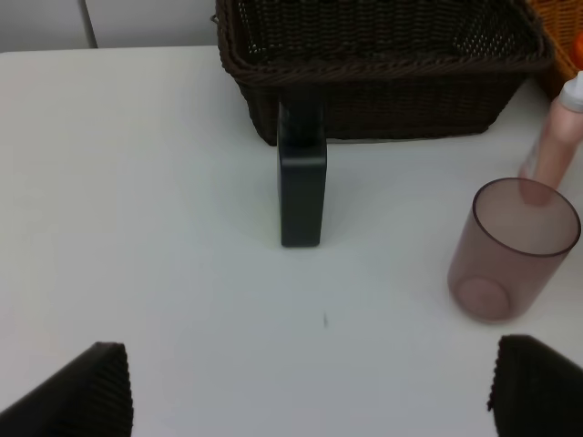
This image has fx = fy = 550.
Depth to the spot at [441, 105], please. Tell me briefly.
Looks like 50.9 cm.
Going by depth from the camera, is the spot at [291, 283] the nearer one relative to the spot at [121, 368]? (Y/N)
N.
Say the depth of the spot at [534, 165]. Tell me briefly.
It's about 48.2 cm away.
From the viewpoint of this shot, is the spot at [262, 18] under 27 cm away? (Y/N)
N.
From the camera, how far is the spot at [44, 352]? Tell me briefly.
I'd estimate 39.7 cm.
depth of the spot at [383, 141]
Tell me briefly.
It's 55.3 cm away.
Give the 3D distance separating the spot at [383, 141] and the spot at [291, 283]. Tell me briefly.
Around 19.4 cm, point to point.
